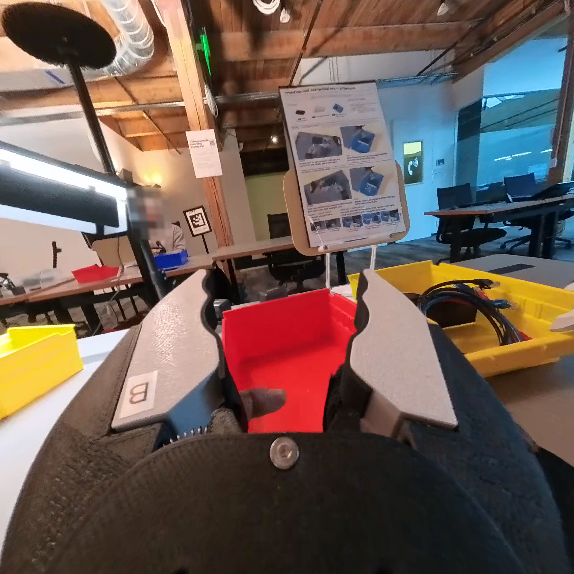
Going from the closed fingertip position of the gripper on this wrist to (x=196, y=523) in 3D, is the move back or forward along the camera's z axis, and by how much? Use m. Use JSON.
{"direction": "back", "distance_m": 0.103}

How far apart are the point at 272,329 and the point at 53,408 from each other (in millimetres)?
401

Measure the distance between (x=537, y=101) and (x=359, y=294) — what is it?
23.165ft

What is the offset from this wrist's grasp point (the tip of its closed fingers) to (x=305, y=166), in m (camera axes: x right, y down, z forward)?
(0.049, -0.306, 0.490)

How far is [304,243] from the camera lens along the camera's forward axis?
63.7 cm

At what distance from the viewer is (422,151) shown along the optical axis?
4.901 metres

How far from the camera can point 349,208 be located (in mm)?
650

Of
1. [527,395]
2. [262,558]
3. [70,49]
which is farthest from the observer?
[70,49]

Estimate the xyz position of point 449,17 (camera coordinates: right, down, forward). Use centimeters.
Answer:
(248.5, -412.2, 368.3)

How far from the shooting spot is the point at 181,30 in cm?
221.8

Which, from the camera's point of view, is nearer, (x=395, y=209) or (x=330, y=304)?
(x=330, y=304)

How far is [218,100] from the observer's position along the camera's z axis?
12.485ft

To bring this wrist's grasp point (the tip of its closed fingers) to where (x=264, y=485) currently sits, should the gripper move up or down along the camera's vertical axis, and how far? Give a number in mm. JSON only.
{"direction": "down", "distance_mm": 47}

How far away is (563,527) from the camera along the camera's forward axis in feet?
0.558

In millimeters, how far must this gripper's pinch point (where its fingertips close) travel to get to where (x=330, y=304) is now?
349

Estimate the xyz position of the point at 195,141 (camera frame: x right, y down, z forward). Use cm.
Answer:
(-93.5, -149.7, 247.4)

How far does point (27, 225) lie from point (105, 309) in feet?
8.689

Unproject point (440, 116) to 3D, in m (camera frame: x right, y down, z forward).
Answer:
(3.042, -3.386, 4.773)

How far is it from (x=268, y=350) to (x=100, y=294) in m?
1.912

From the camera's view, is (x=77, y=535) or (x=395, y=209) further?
(x=395, y=209)

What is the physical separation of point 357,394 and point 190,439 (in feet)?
0.148

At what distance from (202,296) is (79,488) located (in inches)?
2.57

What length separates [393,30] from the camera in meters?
3.673

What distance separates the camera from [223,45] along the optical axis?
3325 mm

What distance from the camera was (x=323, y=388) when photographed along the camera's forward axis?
1.173 feet

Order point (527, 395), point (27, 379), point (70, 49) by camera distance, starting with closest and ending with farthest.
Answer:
point (527, 395) → point (27, 379) → point (70, 49)
